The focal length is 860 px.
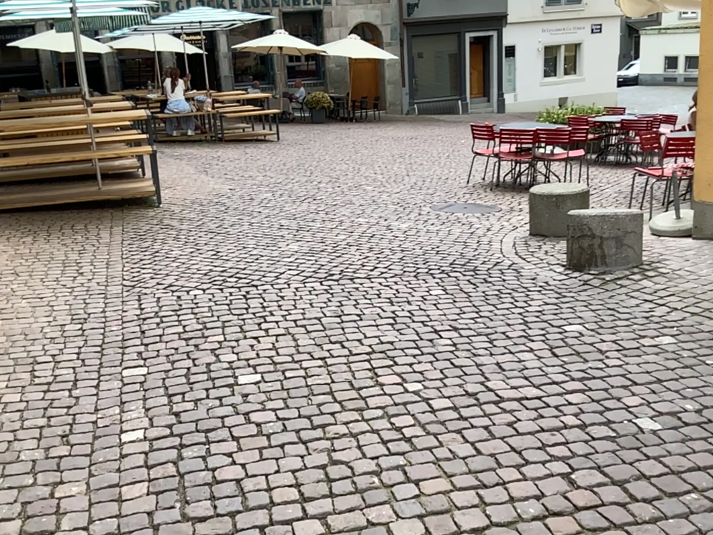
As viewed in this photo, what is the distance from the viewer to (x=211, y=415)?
3516 millimetres

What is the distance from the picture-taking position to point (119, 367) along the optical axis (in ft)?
13.4

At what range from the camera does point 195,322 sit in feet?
15.5

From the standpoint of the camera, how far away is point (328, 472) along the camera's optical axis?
2.98 meters

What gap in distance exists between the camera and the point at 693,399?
347 cm

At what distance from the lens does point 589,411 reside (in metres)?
3.39

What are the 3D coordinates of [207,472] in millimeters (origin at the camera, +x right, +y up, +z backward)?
(-528, -726, -3034)

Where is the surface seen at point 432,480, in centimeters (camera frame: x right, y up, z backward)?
(26, -72, -289)

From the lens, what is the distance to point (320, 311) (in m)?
4.89

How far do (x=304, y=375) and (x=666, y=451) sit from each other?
162 centimetres

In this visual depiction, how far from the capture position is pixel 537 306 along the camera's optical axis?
4.88 meters

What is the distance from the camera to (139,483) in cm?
297

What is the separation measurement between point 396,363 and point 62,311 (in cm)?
215

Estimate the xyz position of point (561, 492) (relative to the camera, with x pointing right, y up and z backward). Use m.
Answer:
(0.67, -0.73, -2.77)
